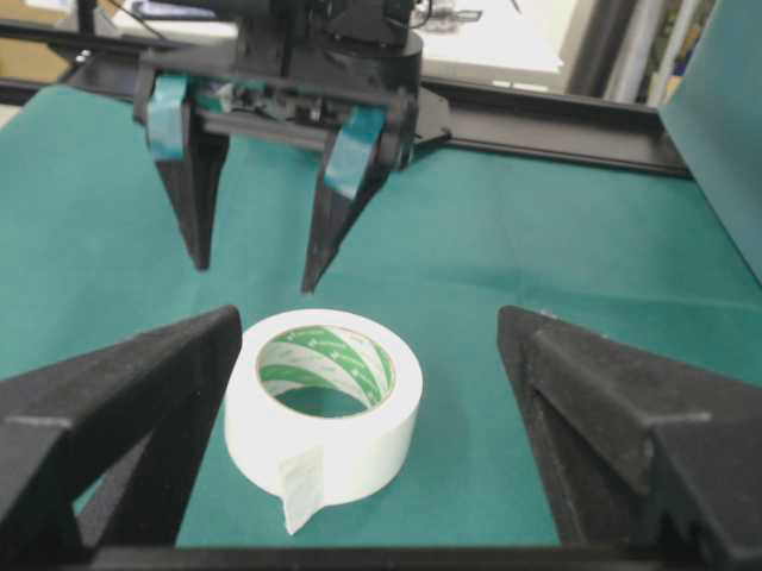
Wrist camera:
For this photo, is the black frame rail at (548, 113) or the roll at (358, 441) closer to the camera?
The roll is in front.
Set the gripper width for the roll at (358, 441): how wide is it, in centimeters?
Probably around 11.7 cm.
